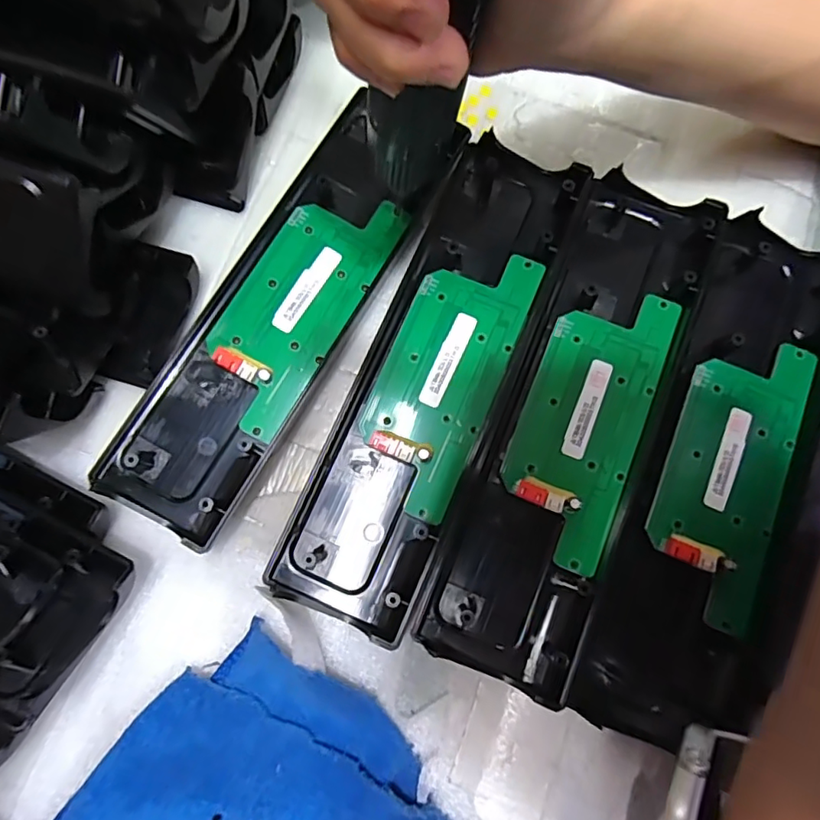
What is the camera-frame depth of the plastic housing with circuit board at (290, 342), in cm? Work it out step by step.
Opposite edges: (459, 127), (182, 543)
Real span across the view ≈ 25.0 cm
Span in pixels = √((459 − 182)² + (543 − 127)²) = 500 px
Focal length ≈ 540 px
Depth = focal length × real span / span in pixels = 540 × 25.0 / 500 = 27.0 cm
